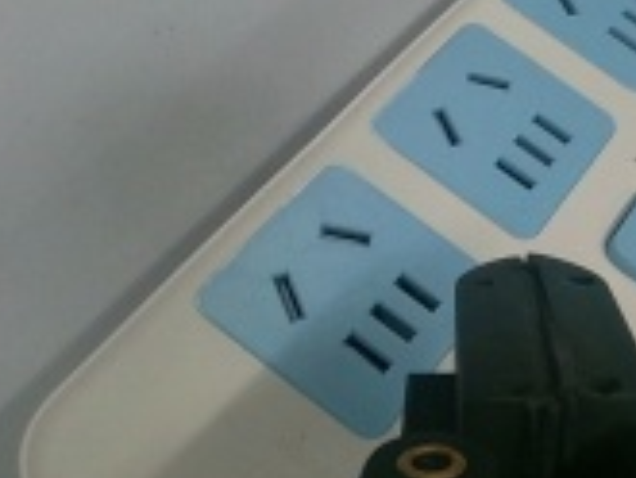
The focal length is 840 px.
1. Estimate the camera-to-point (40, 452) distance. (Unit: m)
0.115 m
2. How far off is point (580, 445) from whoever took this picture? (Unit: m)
0.075 m
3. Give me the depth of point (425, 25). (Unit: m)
0.193 m
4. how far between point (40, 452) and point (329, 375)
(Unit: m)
0.039 m
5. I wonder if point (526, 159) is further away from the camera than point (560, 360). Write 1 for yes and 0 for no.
1
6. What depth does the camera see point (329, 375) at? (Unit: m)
0.122 m
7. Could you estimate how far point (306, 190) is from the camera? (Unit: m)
0.135 m
